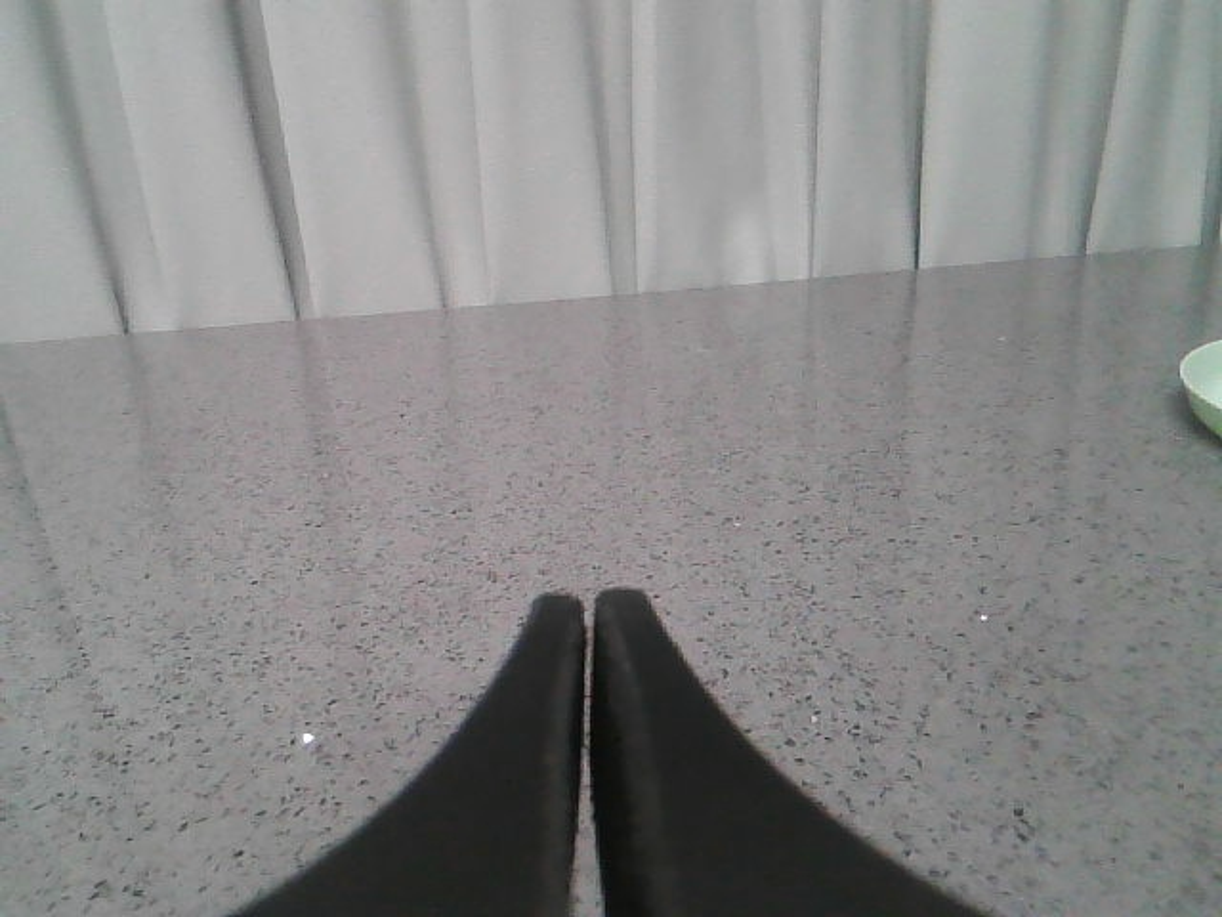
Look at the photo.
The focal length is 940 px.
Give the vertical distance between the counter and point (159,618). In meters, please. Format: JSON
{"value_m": 0.000}
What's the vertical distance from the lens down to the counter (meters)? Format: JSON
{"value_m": 0.192}
